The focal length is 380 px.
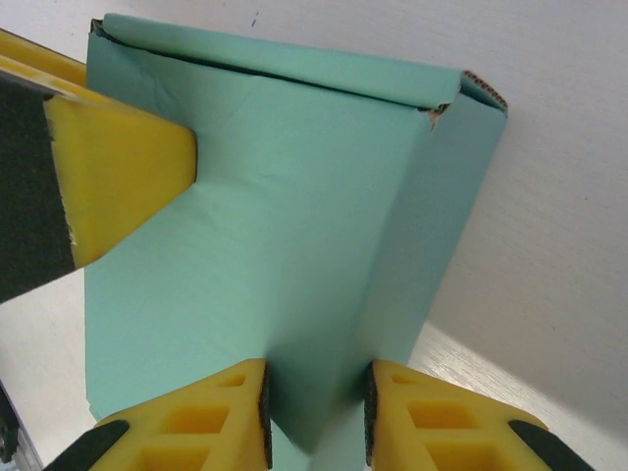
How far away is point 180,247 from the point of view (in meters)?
0.10

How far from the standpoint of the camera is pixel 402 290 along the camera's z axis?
3.28 inches

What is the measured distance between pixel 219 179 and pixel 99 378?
0.357 feet

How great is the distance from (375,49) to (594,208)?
0.07 m

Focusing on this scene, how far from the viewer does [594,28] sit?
0.244ft

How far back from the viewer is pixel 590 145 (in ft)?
0.25

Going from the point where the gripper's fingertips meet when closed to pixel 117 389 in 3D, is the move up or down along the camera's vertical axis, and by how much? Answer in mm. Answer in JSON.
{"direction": "down", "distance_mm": 21}

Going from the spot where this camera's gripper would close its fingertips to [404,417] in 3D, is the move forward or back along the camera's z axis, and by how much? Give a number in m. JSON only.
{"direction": "back", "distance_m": 0.028}

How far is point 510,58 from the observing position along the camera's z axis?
0.08m

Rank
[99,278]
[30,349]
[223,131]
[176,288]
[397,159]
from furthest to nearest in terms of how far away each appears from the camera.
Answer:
[30,349] → [99,278] → [176,288] → [223,131] → [397,159]

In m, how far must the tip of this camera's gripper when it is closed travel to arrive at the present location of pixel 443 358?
0.03

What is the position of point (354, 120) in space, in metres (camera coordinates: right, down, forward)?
(0.007, -0.020, 0.067)

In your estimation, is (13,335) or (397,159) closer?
(397,159)

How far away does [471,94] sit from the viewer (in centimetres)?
6.8

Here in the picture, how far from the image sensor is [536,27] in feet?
0.26

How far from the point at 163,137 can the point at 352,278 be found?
0.172 ft

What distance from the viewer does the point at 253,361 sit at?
3.49 inches

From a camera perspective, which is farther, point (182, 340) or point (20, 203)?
point (182, 340)

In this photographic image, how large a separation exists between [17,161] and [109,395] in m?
0.11

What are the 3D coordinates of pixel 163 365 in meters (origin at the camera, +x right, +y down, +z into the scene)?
(-0.047, 0.040, 0.118)

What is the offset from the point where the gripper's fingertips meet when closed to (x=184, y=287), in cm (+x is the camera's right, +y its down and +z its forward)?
(-3.6, -2.2, 0.9)

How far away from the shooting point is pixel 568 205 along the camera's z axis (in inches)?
3.16

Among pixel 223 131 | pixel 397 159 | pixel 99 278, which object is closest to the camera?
pixel 397 159

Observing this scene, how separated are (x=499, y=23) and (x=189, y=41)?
0.07 m

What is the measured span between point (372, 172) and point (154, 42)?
0.204 ft

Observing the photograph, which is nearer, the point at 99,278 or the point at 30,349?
the point at 99,278

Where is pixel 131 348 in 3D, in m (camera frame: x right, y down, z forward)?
(-0.061, 0.038, 0.127)
